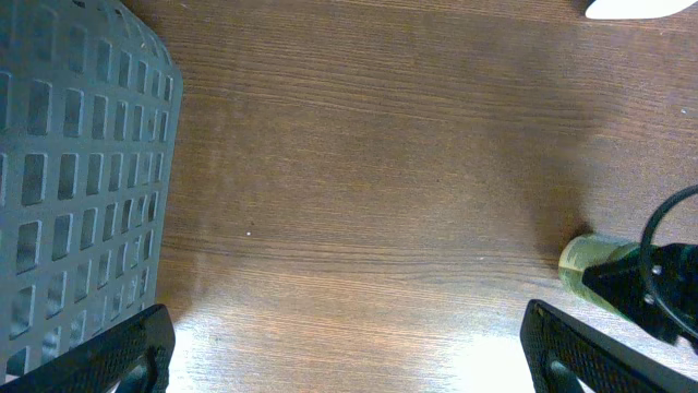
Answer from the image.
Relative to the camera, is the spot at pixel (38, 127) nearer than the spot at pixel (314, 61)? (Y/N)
Y
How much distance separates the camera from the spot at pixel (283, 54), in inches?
14.0 inches
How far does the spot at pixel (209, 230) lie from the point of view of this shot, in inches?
14.7 inches
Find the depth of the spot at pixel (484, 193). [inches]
14.3 inches
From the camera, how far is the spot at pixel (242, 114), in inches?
14.2 inches
